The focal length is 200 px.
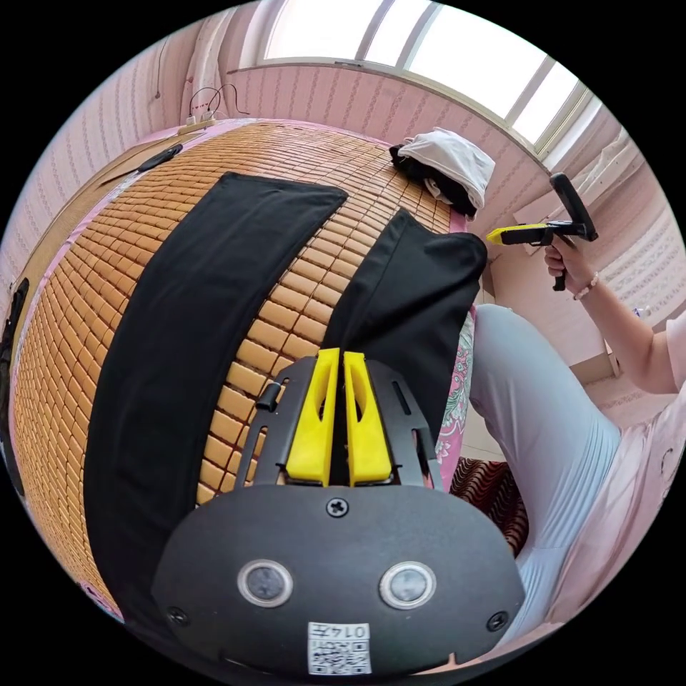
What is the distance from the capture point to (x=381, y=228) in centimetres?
33.0

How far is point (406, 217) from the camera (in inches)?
14.24
